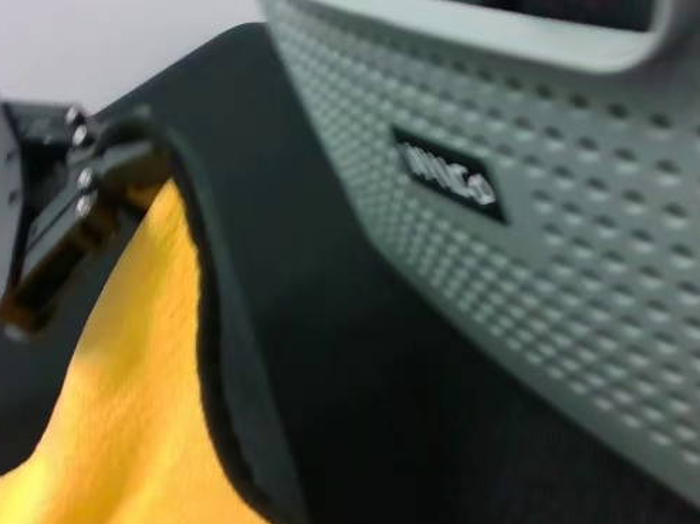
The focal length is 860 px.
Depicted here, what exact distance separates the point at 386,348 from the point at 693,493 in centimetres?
14.6

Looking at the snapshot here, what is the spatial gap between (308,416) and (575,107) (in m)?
0.21

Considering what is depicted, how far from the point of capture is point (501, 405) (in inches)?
12.61

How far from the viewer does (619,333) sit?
0.23 metres

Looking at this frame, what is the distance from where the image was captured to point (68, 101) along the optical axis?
69.1 cm

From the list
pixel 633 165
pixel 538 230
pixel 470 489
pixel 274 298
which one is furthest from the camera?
pixel 274 298

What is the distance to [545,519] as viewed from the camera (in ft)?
0.92

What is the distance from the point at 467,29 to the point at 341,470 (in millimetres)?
187

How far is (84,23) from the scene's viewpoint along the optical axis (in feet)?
2.24

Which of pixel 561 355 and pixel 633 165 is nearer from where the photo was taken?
pixel 633 165

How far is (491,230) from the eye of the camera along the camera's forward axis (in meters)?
0.26

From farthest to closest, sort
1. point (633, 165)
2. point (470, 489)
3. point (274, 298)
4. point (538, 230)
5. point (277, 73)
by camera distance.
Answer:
point (277, 73) → point (274, 298) → point (470, 489) → point (538, 230) → point (633, 165)

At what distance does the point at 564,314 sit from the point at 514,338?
0.05 m

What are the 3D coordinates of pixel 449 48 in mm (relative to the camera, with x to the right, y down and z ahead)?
(24, -52, 210)

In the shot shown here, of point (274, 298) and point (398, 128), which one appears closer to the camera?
point (398, 128)

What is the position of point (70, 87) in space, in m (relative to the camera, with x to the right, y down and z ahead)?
(-0.221, -0.138, 0.690)

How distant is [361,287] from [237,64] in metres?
0.37

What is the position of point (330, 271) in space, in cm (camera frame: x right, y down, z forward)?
(-1.0, 0.5, 42.7)

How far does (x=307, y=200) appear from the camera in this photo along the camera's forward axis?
0.49 metres

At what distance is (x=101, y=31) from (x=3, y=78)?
0.275 feet

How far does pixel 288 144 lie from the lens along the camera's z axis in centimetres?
56.0

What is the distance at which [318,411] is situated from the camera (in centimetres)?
35.3

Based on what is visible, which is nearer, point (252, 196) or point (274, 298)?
point (274, 298)
